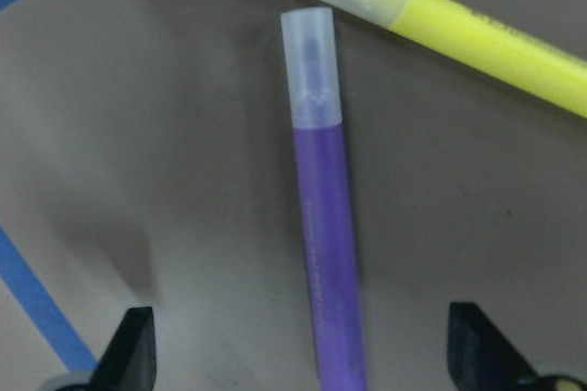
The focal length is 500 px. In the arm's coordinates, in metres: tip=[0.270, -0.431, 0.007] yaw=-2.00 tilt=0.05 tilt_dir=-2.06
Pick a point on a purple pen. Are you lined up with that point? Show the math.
Purple pen: pixel (327, 234)
Spot straight below the gripper: (294, 302)
Offset right in the picture ≈ 0.010 m
Offset up in the picture ≈ 0.026 m
Picture right, in the arm's axes = (cos(yaw), sin(yaw)) = (cos(-2.00), sin(-2.00)) = (-0.416, -0.909)
Picture up, in the arm's axes = (-sin(yaw), cos(yaw)) = (0.909, -0.416)
Move = offset right · picture right + offset up · picture up = 0.010 · (-0.416, -0.909) + 0.026 · (0.909, -0.416) = (0.019, -0.020) m
Goal = tip + move = (0.270, -0.431) + (0.019, -0.020) = (0.289, -0.451) m
Length of the move = √(0.019² + (-0.020)²) = 0.028 m
Lined up (within 0.02 m)? 0.028 ≥ 0.02, so no
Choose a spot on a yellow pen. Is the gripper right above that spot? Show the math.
Yellow pen: pixel (475, 37)
Spot straight below the gripper: (294, 302)
Offset right in the picture ≈ 0.054 m
Offset up in the picture ≈ 0.086 m
Picture right, in the arm's axes = (cos(yaw), sin(yaw)) = (cos(-2.00), sin(-2.00)) = (-0.416, -0.909)
Picture up, in the arm's axes = (-sin(yaw), cos(yaw)) = (0.909, -0.416)
Move = offset right · picture right + offset up · picture up = 0.054 · (-0.416, -0.909) + 0.086 · (0.909, -0.416) = (0.056, -0.085) m
Goal = tip + move = (0.270, -0.431) + (0.056, -0.085) = (0.326, -0.516) m
Length of the move = √(0.056² + (-0.085)²) = 0.102 m
Lined up (within 0.02 m)? 0.102 ≥ 0.02, so no
